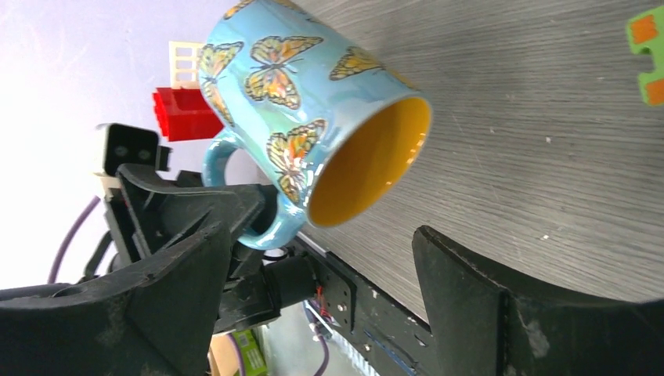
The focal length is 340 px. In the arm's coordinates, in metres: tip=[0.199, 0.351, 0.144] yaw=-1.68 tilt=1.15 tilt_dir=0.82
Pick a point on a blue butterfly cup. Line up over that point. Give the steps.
Blue butterfly cup: pixel (323, 113)
Going straight down, the gripper lands at: (507, 191)
Offset right in the image ≈ -0.005 m
Offset up in the image ≈ 0.051 m
Image right, in the arm's axes = (cos(yaw), sin(yaw)) = (cos(-1.68), sin(-1.68)) = (-0.109, -0.994)
Image up, in the arm's axes = (-sin(yaw), cos(yaw)) = (0.994, -0.109)
Move = offset right · image right + offset up · image up = -0.005 · (-0.109, -0.994) + 0.051 · (0.994, -0.109) = (0.051, -0.001) m
Goal = tip + move = (0.199, 0.351) + (0.051, -0.001) = (0.250, 0.350) m
Distance to move = √(0.051² + (-0.001)²) = 0.051 m
Lined up before moving (within 0.02 m)? 0.051 ≥ 0.02, so no
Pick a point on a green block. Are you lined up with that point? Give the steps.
Green block: pixel (644, 27)
Going straight down, the gripper lands at: (507, 191)
Offset right in the image ≈ 0.057 m
Offset up in the image ≈ 0.084 m
Image right, in the arm's axes = (cos(yaw), sin(yaw)) = (cos(-1.68), sin(-1.68)) = (-0.109, -0.994)
Image up, in the arm's axes = (-sin(yaw), cos(yaw)) = (0.994, -0.109)
Move = offset right · image right + offset up · image up = 0.057 · (-0.109, -0.994) + 0.084 · (0.994, -0.109) = (0.077, -0.066) m
Goal = tip + move = (0.199, 0.351) + (0.077, -0.066) = (0.276, 0.285) m
Distance to move = √(0.077² + (-0.066)²) = 0.101 m
Lined up (within 0.02 m)? 0.101 ≥ 0.02, so no
